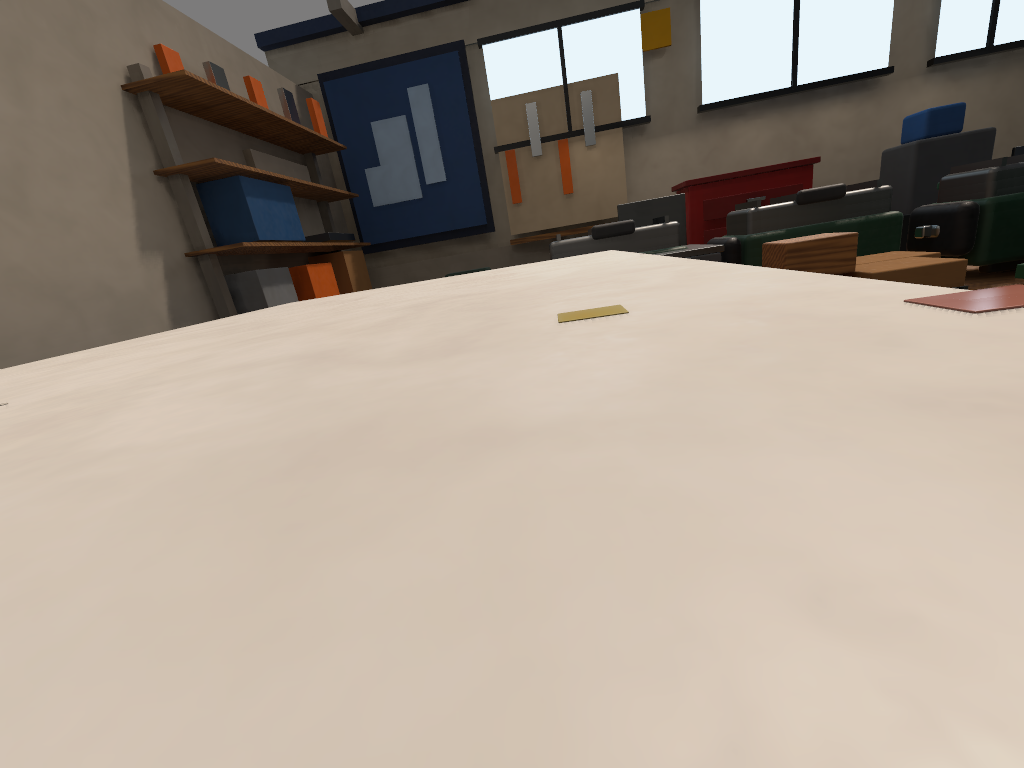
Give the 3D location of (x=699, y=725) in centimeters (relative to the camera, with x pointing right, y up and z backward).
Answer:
(5.2, -9.5, -11.8)

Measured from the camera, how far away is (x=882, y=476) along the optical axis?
206 millimetres

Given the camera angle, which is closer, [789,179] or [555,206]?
[789,179]

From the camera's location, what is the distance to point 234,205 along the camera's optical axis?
4.13 meters

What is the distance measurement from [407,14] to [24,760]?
815.8 cm

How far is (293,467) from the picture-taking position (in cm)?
33.1

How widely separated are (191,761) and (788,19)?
836.0cm

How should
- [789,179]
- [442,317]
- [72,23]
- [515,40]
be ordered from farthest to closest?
[515,40] > [789,179] > [72,23] > [442,317]

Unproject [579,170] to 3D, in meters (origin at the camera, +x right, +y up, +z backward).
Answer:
(1.025, 3.242, -6.418)

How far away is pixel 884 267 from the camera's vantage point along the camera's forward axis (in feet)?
9.32

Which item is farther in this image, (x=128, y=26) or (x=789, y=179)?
(x=789, y=179)

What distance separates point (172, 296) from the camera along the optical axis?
3740 mm

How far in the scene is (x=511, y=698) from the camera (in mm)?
133

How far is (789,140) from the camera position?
6238mm

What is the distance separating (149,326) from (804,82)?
8308 mm

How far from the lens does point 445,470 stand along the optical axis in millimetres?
285

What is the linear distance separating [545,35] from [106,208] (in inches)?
224.96

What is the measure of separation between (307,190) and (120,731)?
6.31 metres

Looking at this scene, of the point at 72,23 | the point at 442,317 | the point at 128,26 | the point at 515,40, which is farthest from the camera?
the point at 515,40

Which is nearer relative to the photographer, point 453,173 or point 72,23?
point 72,23

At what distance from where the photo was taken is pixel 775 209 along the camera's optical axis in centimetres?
387.6

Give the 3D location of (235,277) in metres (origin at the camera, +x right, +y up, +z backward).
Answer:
(-2.784, 1.072, -4.255)

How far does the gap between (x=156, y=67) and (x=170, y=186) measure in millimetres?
1105
